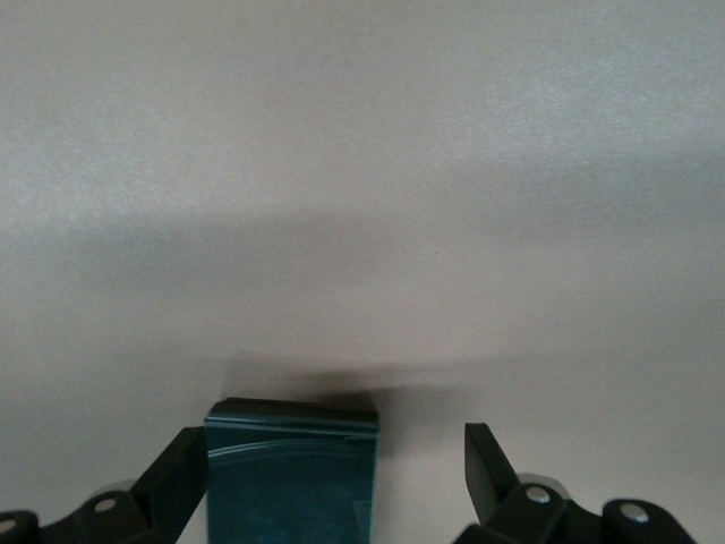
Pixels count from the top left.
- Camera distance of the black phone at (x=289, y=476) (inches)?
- 7.0 in
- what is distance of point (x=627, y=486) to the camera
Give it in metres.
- 0.191 m
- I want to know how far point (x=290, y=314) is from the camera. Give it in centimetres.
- 18.2 cm
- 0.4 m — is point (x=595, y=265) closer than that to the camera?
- Yes
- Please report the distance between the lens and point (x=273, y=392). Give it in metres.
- 0.190 m
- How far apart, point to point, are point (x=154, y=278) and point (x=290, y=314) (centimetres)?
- 5.9 cm
